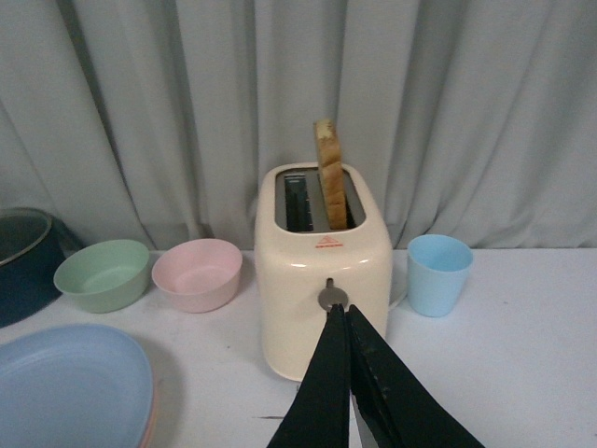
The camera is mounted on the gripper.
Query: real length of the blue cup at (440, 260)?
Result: 100mm, roughly.
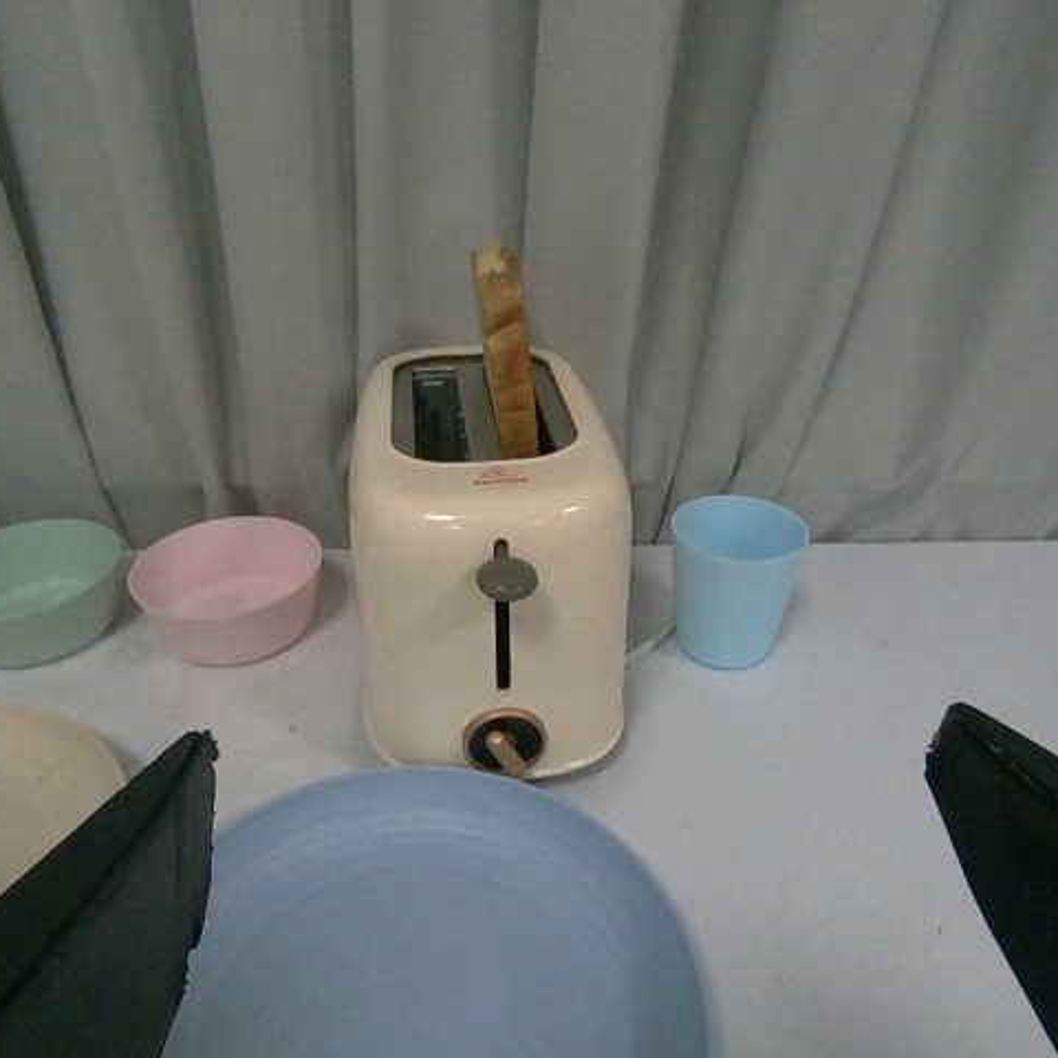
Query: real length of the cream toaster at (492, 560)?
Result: 184mm, roughly.
